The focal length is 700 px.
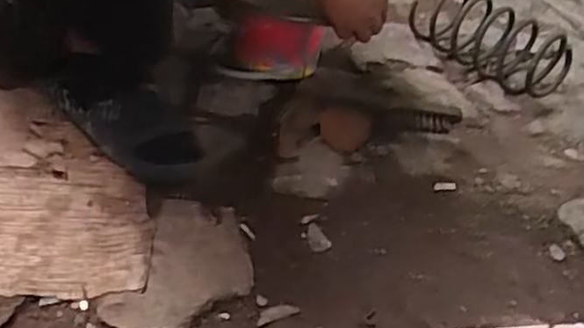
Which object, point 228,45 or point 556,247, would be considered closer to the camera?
point 556,247

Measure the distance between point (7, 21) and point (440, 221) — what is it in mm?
690

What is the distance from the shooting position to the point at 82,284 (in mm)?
805

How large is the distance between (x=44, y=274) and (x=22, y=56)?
0.380 metres

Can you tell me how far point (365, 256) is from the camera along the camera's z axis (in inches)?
35.88

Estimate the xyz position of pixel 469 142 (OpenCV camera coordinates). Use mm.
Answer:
(278, -34, 1098)

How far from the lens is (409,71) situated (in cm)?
121.1

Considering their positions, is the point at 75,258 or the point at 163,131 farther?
the point at 163,131

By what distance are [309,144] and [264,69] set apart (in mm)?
181

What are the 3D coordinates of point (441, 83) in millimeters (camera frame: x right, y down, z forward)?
(258, -138, 1212)

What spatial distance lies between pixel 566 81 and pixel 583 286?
0.456 m

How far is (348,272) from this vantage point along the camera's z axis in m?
0.892

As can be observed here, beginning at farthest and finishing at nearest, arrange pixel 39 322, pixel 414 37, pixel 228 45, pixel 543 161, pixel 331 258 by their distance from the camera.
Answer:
pixel 414 37, pixel 228 45, pixel 543 161, pixel 331 258, pixel 39 322

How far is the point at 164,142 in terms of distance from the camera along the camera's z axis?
36.23 inches

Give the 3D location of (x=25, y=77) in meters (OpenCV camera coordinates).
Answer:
(-0.394, -0.127, 1.028)

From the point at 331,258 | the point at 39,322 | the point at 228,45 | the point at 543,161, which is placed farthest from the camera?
the point at 228,45

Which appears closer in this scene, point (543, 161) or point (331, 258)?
point (331, 258)

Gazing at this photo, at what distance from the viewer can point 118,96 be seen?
0.976 meters

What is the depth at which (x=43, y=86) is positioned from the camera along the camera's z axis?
102.2 centimetres

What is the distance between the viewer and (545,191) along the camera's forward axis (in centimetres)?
101.8

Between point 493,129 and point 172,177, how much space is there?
1.720 feet

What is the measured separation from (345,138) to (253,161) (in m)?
0.144

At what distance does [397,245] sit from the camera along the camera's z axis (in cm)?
93.1
